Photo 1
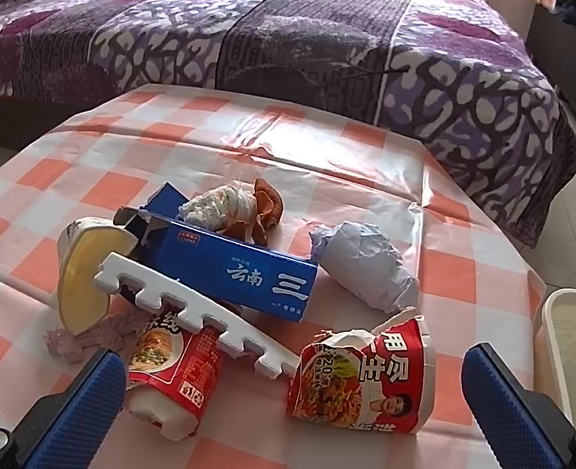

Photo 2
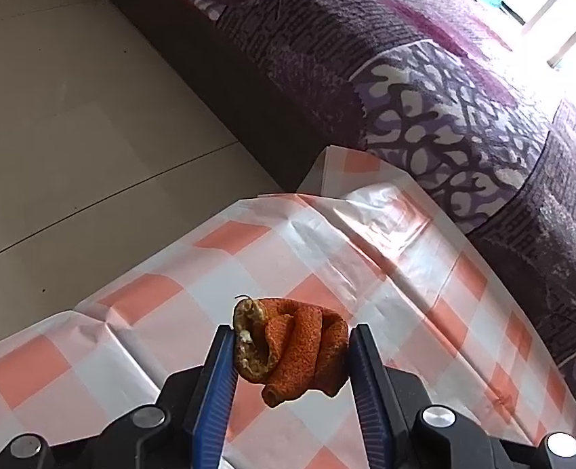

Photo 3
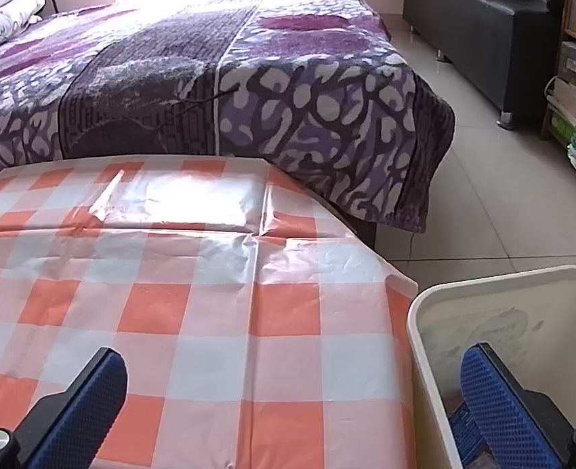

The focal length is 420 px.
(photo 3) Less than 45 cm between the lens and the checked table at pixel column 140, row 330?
yes
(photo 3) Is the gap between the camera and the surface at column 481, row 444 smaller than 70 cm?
yes
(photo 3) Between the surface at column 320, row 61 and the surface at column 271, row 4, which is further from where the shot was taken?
I'd go with the surface at column 271, row 4.
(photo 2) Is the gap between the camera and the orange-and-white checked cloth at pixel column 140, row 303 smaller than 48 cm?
yes
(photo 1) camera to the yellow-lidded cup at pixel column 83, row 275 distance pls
I'd estimate 25.2 cm.
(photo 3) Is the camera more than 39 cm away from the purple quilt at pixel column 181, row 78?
yes
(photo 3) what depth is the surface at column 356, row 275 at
About 36.0 cm.
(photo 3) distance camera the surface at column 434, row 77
The camera is 153.2 cm from the surface at column 434, row 77.
